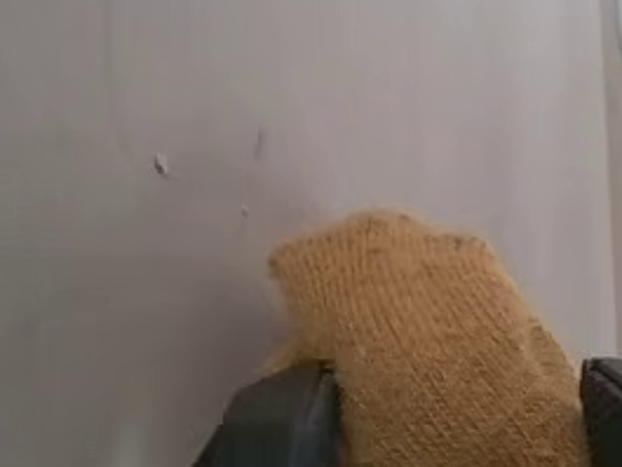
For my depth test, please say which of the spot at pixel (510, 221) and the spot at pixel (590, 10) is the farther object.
I think the spot at pixel (590, 10).

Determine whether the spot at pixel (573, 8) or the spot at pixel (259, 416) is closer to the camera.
the spot at pixel (259, 416)

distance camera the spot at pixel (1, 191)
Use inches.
Somewhere near 3.7 inches.

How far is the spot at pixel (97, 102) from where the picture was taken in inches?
Approximately 4.4 inches.

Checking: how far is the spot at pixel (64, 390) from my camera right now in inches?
It's about 3.8 inches away.

